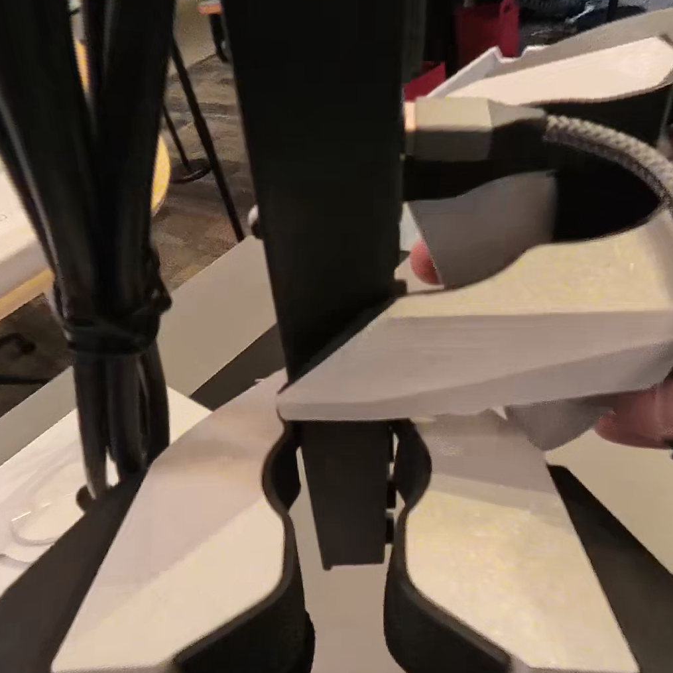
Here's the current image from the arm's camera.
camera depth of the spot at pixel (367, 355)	8.8 cm
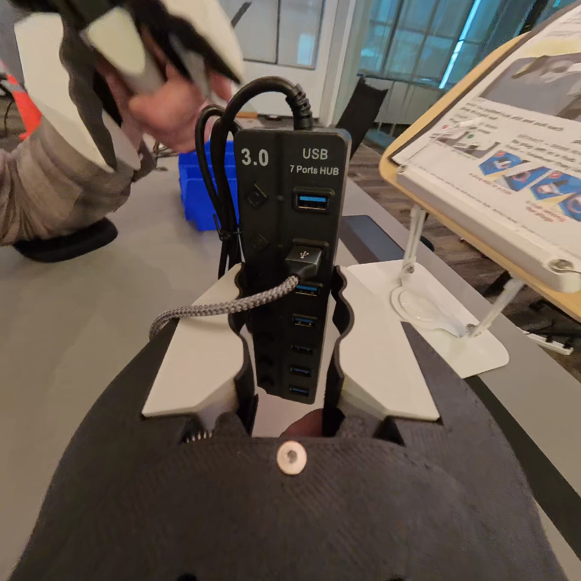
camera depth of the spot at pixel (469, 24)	425.9 cm
